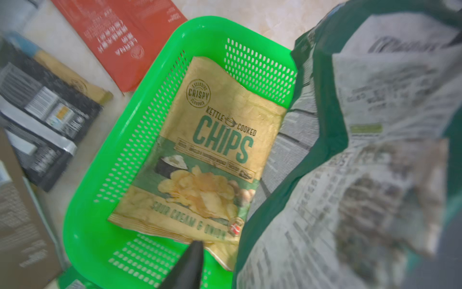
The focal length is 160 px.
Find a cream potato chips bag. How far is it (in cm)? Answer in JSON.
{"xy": [186, 199], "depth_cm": 25.9}
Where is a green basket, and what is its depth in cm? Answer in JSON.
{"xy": [121, 258], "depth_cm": 21.0}
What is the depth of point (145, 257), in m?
0.228
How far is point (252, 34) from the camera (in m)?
0.250
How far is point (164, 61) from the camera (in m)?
0.235
